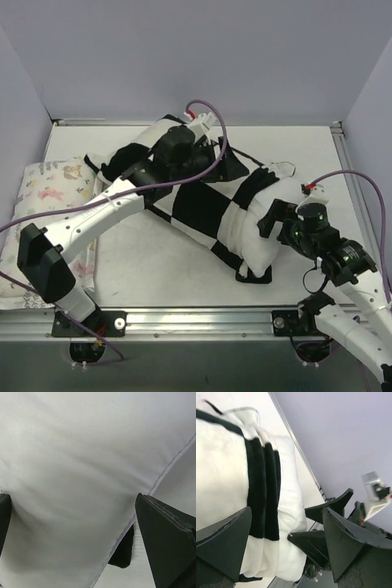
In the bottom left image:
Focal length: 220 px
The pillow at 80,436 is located 4.1 centimetres from the end effector's fingertips.
